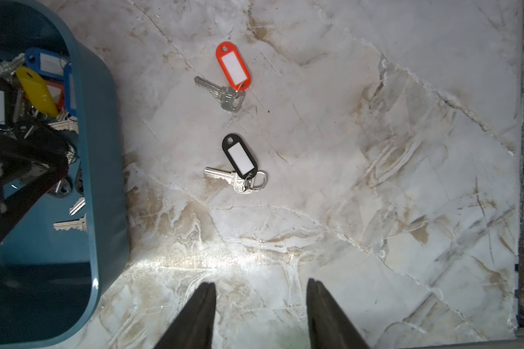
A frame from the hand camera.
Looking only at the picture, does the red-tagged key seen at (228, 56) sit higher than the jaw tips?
yes
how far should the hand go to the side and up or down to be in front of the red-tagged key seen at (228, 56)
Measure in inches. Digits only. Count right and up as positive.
[-1.4, 3.3]
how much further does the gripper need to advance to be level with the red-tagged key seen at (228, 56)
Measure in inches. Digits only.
7.2
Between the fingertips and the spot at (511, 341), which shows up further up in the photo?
the fingertips
